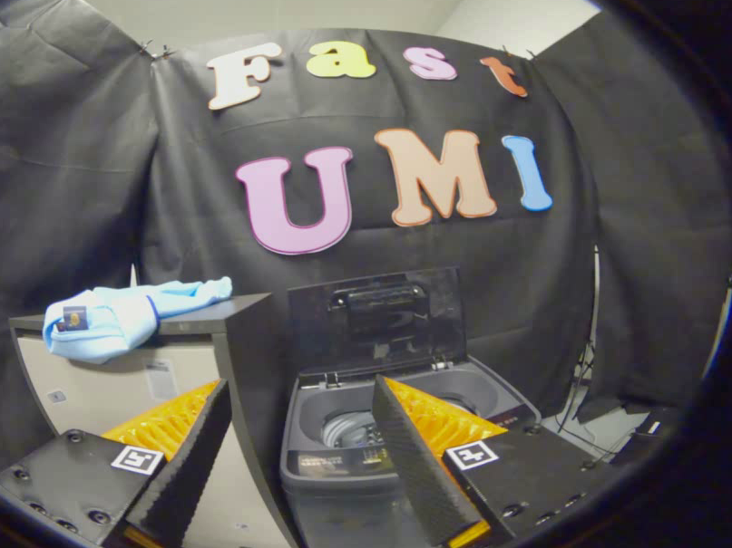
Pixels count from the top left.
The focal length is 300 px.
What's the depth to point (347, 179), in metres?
0.740 metres.
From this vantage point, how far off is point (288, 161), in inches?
28.4 inches.
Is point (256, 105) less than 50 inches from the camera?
Yes.
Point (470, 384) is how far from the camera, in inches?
20.2 inches.
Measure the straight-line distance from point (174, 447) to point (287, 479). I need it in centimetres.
30.5 centimetres.
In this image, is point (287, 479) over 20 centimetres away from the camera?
Yes.
